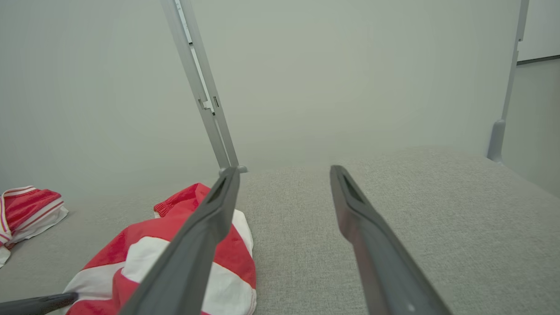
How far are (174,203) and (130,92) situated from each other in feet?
1.963

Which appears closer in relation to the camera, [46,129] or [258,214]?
[258,214]

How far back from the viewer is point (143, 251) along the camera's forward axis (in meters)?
0.195

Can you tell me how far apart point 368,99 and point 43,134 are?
1.191 meters

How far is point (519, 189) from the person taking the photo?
308 millimetres

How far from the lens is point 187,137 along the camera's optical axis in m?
0.816

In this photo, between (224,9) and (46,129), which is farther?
(46,129)

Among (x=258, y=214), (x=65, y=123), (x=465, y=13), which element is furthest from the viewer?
(x=65, y=123)

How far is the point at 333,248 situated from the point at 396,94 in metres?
0.644

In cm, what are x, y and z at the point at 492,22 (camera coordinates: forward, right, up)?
(64.6, 63.1, 39.9)

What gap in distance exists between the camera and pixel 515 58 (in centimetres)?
68.5

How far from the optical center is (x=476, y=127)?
78.1cm

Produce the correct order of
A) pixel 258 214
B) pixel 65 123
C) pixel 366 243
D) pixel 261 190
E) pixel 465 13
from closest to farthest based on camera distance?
pixel 366 243 < pixel 258 214 < pixel 261 190 < pixel 465 13 < pixel 65 123

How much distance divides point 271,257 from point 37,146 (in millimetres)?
1094

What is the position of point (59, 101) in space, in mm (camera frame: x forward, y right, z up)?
(757, -775, 196)

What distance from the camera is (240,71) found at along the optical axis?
28.33 inches

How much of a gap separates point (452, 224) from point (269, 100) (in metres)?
0.603

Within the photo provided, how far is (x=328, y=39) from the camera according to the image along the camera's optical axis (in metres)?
0.676

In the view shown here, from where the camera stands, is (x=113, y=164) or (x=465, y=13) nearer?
(x=465, y=13)

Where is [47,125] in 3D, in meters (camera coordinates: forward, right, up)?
(0.794, -0.859, 0.118)

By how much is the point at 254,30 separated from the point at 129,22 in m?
0.383

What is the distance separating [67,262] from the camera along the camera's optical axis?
33.5 cm

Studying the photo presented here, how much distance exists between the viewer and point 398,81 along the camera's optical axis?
0.722 meters
